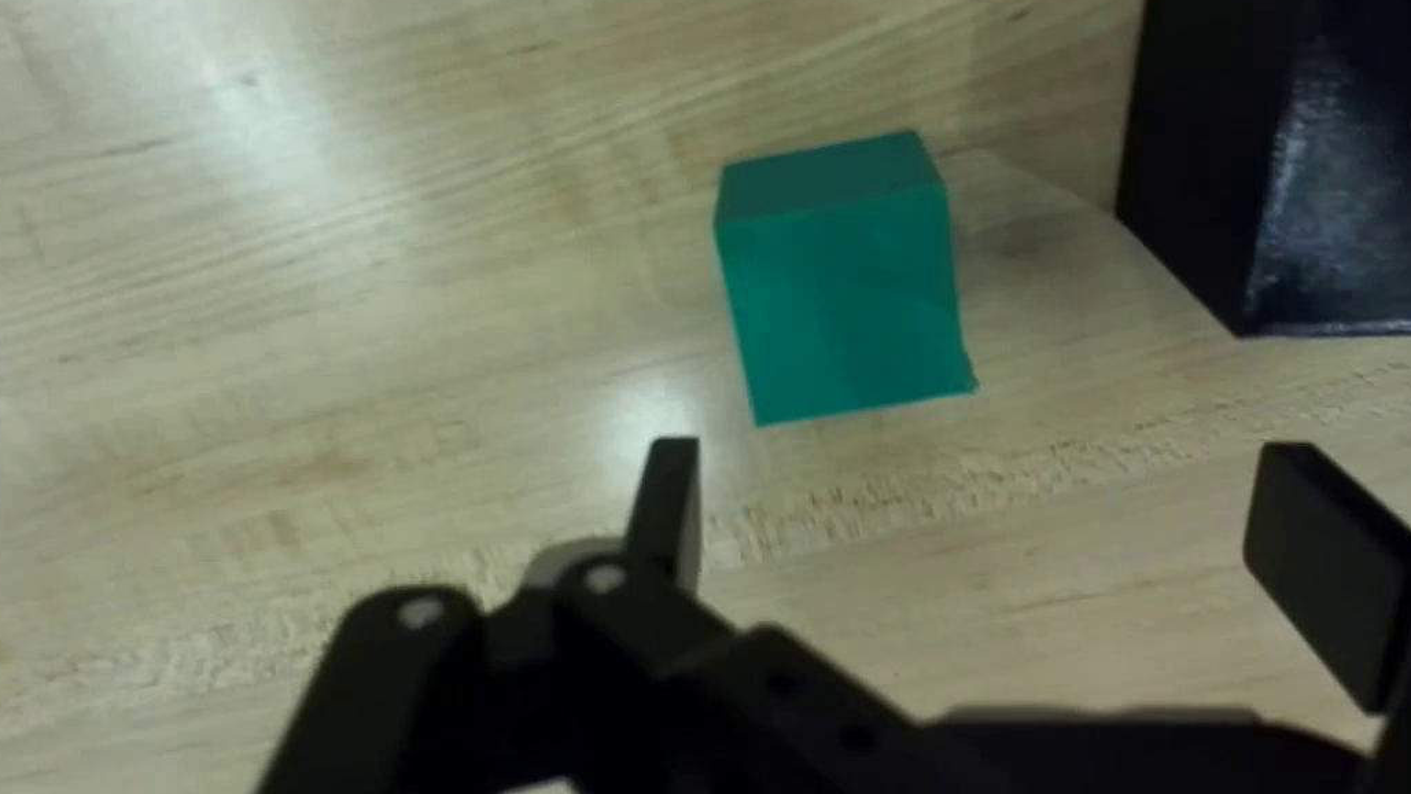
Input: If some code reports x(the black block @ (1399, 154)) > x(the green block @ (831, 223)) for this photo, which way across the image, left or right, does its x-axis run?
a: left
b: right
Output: b
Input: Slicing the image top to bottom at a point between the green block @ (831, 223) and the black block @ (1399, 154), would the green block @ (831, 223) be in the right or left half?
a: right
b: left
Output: b
